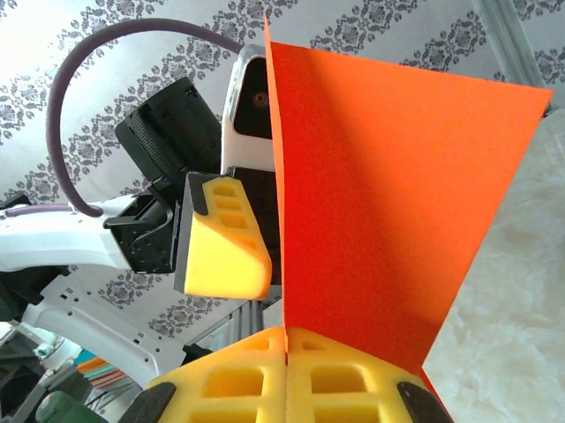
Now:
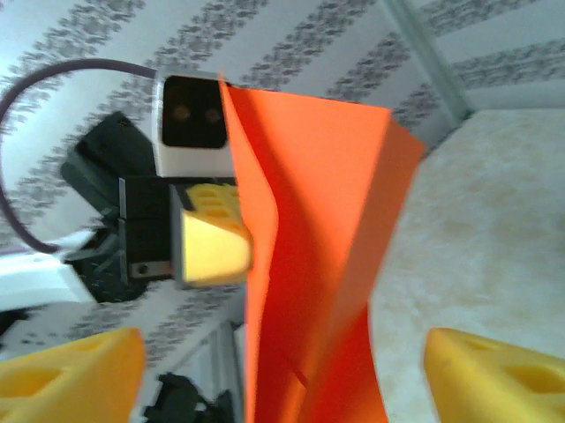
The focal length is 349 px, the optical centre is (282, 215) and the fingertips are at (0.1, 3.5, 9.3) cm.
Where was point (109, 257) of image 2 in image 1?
[150, 228]
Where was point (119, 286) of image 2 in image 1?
[158, 258]
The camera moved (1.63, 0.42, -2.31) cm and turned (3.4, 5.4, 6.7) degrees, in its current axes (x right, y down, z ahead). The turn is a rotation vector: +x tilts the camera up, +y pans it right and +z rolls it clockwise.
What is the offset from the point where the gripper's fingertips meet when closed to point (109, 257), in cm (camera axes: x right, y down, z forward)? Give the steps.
Same point in image 1: (150, 228)
Lens distortion: small, but the point shifts too little to triangulate reliably
Depth by eye ≈ 29.8 cm
Right of the camera ≈ -15.0 cm
Down from the camera ≈ 3.7 cm
From the fingertips = (right, down, depth) - fingertips = (-15.0, 3.7, 29.8) - (0.1, 3.5, 9.3) = (-15.1, 0.2, 20.5) cm
Is that point where the fingertips would close? no
